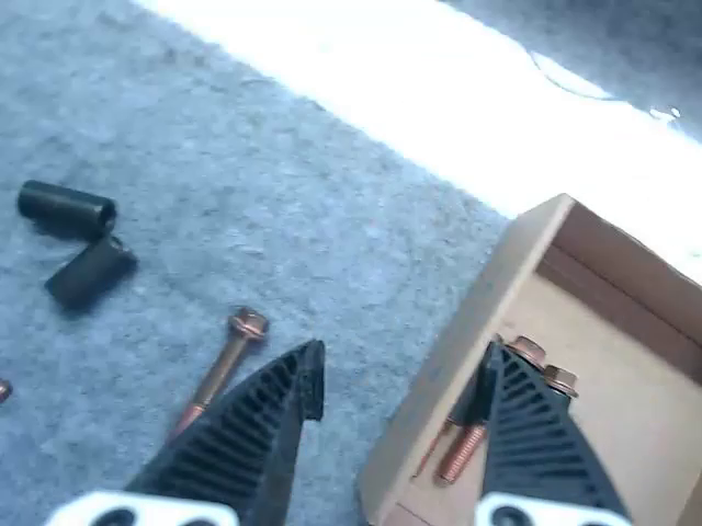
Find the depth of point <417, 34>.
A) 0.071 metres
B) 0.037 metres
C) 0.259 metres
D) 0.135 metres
C
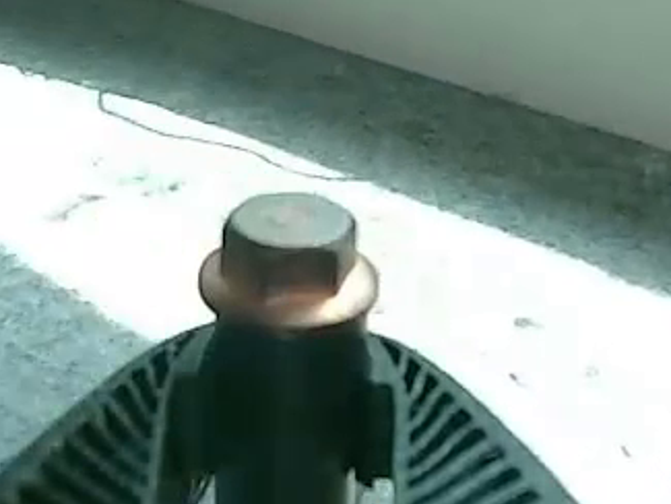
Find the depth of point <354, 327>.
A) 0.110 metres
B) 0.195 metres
A
